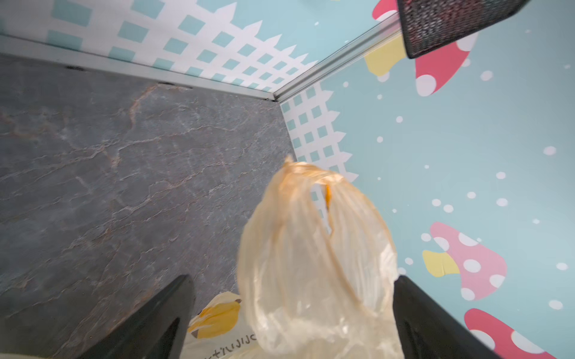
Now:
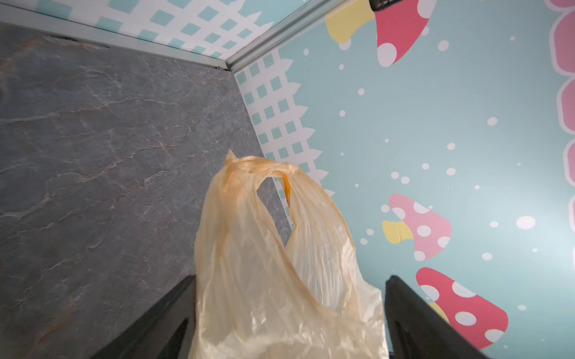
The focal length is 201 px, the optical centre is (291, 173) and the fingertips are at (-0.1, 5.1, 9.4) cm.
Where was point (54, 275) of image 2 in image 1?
[148, 258]
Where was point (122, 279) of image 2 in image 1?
[189, 270]
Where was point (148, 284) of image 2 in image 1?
[205, 279]
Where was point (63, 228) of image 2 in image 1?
[156, 222]
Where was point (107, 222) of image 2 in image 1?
[182, 222]
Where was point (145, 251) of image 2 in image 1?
[205, 250]
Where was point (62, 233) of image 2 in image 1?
[155, 226]
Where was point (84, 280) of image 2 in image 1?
[164, 265]
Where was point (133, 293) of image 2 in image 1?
[195, 283]
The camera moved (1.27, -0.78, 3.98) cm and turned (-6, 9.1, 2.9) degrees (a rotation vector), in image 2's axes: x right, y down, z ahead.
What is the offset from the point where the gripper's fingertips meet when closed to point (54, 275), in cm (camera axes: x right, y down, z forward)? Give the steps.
In image 1: (148, 258)
Lens distortion: small
Without the rotation = (148, 258) rotated by (6, -9.1, -2.9) degrees = (106, 252)
Disparity in x = 106 - 54 = 52 px
Pixels from centre = 106 - 291 = -185 px
Depth = (focal length · move right - pixels from centre · move ahead) / disparity = (201 · 1.27 - (-185) · 3.98) / 52 = (255.27 - (-736.3)) / 52 = 991.57 / 52 = 19.1 cm
Right of the camera ≈ -22.5 cm
Down from the camera ≈ 9.1 cm
Offset = (right, down, depth) - fingertips = (-22.5, 9.1, 19.1) - (-0.1, 5.1, 9.4) = (-22.4, 4.0, 9.7) cm
If I closed now, would that point be between the fingertips? no
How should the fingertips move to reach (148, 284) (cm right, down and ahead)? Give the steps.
In image 1: (205, 279)
Lens distortion: small
Without the rotation = (205, 279) rotated by (6, -9.1, -2.9) degrees = (175, 266)
Disparity in x = 175 - 148 = 27 px
Pixels from centre = 175 - 291 = -116 px
Depth = (focal length · move right - pixels from centre · move ahead) / disparity = (201 · 1.27 - (-116) · 3.98) / 27 = (255.27 - (-461.68)) / 27 = 716.95 / 27 = 26.6 cm
Right of the camera ≈ -19.0 cm
Down from the camera ≈ 13.8 cm
Offset = (right, down, depth) - fingertips = (-19.0, 13.8, 26.6) - (-0.1, 5.1, 9.4) = (-18.9, 8.7, 17.2) cm
If I closed now, would that point be between the fingertips? no
